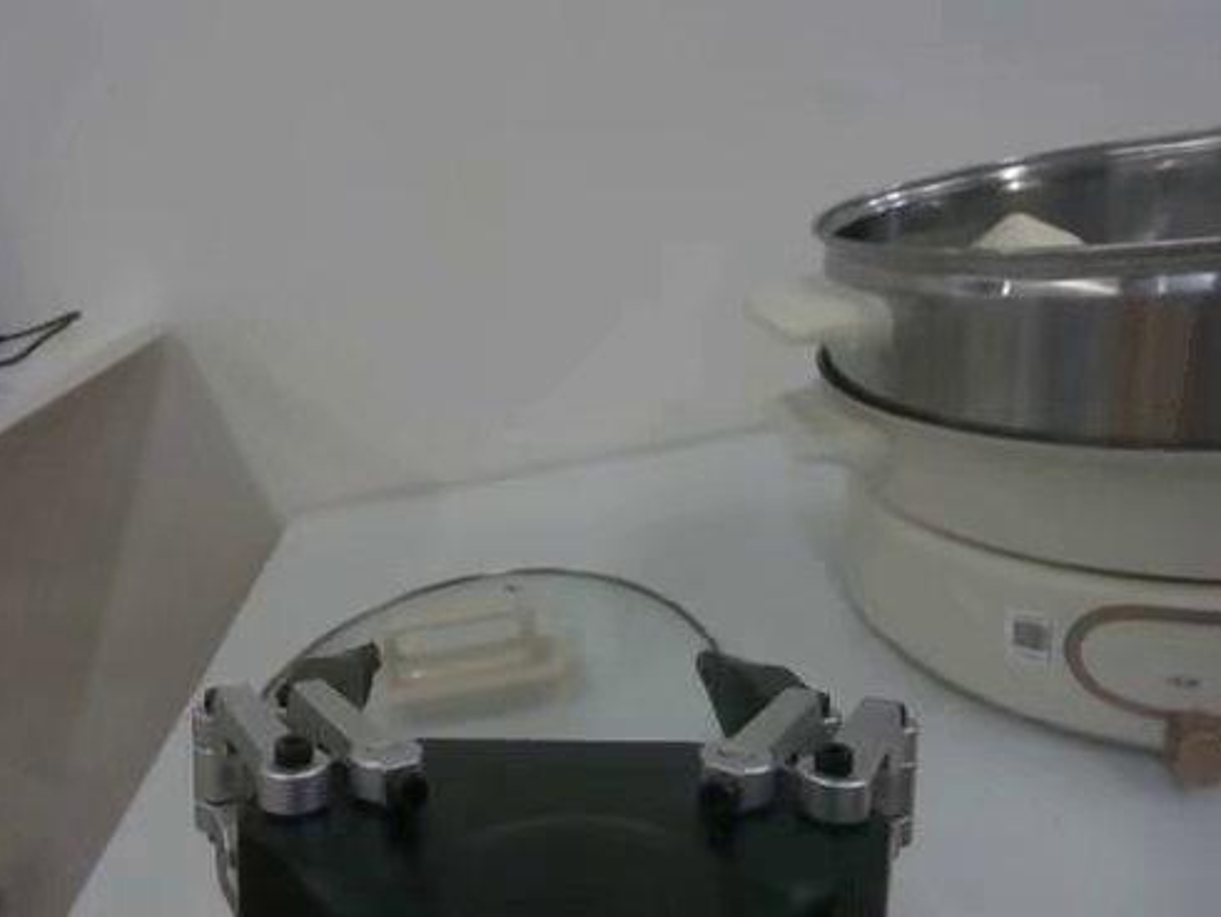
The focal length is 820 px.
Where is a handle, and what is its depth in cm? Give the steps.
Position in the image: (813, 310)
Edge pixels: (748, 311), (888, 311)
Apparent span = 888 − 748 = 140 px
Actual span ≈ 6.7 cm
Depth = focal length × actual span ÷ apparent span = 820 × 6.7 ÷ 140 = 39.2 cm
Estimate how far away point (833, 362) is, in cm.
42.0
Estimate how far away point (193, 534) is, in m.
0.796
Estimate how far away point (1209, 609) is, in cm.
30.3
